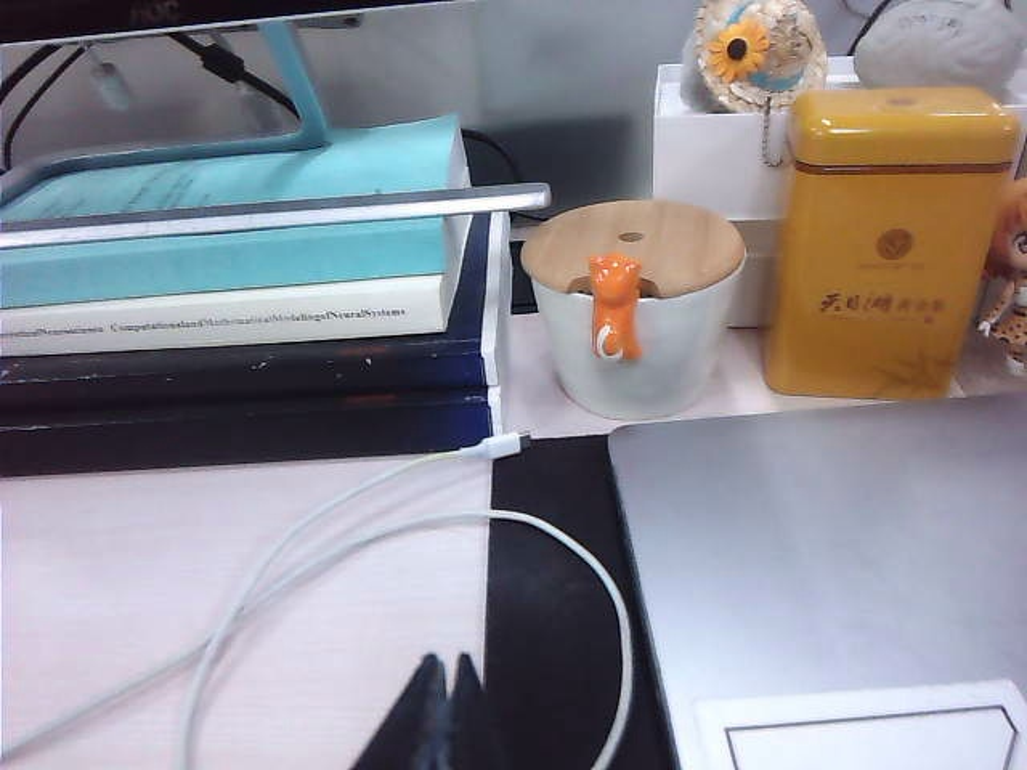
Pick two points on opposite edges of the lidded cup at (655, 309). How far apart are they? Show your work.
Actual size ≈ 8.6 cm
Endpoints: (539, 309), (727, 309)
Apparent size = 727 − 539 = 188 px
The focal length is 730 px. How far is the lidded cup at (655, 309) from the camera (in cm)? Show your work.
Distance = focal length × actual size ÷ apparent size = 730 × 8.6 ÷ 188 = 33.4 cm
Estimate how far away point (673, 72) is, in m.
0.443
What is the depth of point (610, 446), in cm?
31.0
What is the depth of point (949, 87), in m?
0.327
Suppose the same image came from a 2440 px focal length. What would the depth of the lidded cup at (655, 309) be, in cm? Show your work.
Distance = focal length × actual size ÷ apparent size = 2440 × 8.6 ÷ 188 = 111.6 cm
